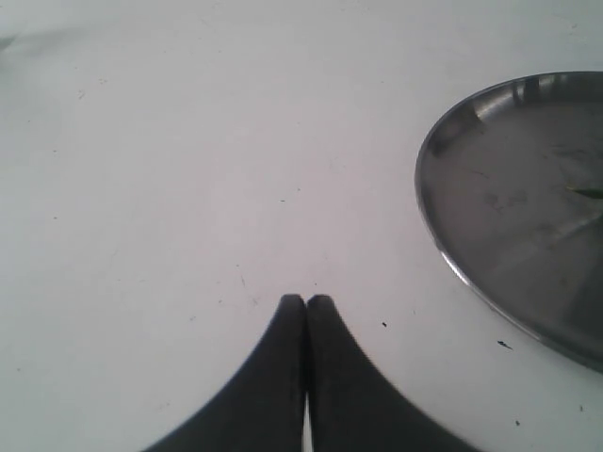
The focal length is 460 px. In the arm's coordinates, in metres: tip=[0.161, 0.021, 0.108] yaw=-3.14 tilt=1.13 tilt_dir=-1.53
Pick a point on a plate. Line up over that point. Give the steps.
Plate: at (528, 208)
Going straight down, the gripper lands: below the image
Gap right in the image ≈ 0.131 m
Gap up in the image ≈ 0.139 m
Image right, in the arm's axes = (cos(yaw), sin(yaw)) = (cos(-3.14), sin(-3.14)) = (-1.000, -0.002)
Image up, in the arm's axes = (-sin(yaw), cos(yaw)) = (0.002, -1.000)
Move = gap right × image right + gap up × image up = 0.131 × (-1.000, -0.002) + 0.139 × (0.002, -1.000) = (-0.131, -0.139) m
New position = tip + move = (0.161, 0.021) + (-0.131, -0.139) = (0.030, -0.118) m
Distance to move = √((-0.131)² + (-0.139)²) = 0.191 m
Lined up before the move (within 0.02 m)? 0.191 ≥ 0.02, so no
